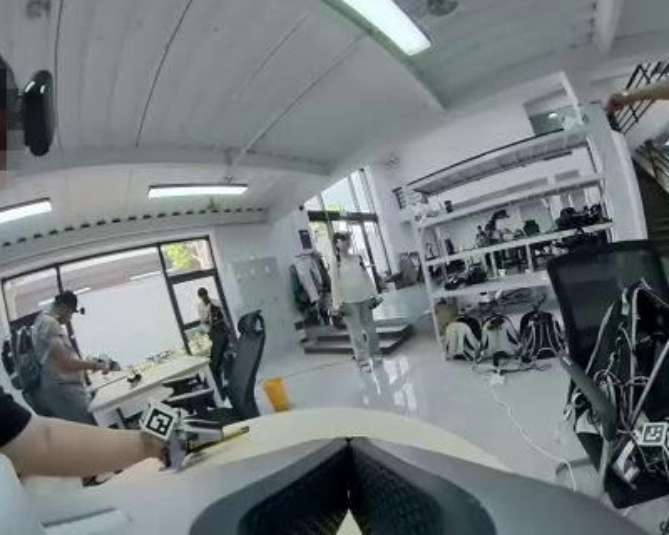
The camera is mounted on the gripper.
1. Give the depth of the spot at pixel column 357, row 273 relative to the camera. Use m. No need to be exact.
The depth is 2.73 meters.
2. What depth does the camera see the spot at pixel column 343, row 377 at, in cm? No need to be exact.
Estimated at 267 centimeters.
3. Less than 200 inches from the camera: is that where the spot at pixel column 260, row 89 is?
Yes
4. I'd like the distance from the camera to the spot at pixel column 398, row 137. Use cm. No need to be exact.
Around 315 centimeters.
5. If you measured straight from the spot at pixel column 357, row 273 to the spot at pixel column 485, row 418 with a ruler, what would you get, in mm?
approx 1867 millimeters
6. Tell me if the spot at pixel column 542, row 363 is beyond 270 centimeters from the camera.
No
